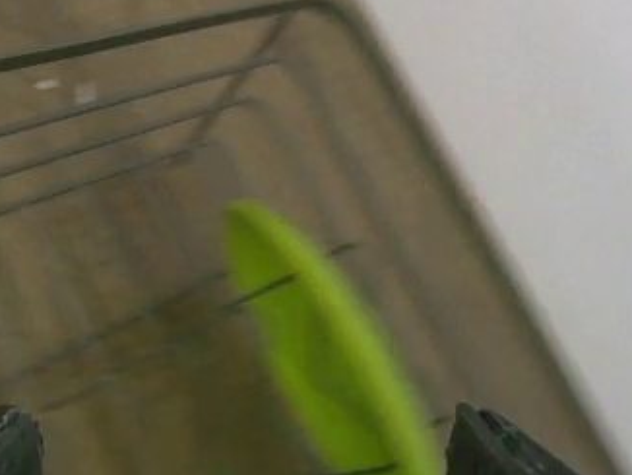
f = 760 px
The depth offset of the spot at pixel (307, 159) relative to the spot at pixel (287, 384) is 7.9 centimeters.
